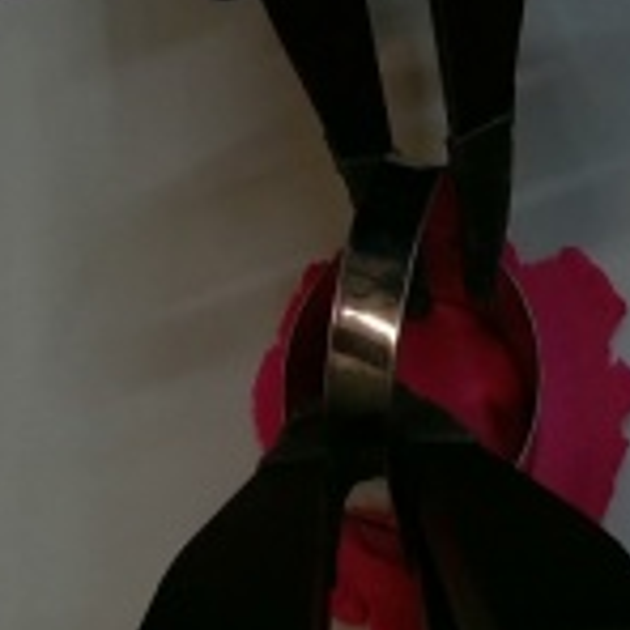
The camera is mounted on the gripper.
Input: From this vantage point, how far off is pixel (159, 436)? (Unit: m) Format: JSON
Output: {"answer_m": 0.206}
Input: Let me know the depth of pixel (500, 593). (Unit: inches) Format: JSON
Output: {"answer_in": 3.1}
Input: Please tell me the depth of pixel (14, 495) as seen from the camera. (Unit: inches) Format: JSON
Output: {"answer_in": 8.2}
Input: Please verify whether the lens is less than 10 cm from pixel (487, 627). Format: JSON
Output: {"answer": true}
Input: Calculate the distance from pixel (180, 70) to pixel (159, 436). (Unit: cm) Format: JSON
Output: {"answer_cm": 10.3}
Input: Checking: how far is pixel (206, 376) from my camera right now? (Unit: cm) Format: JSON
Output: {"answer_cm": 20.9}
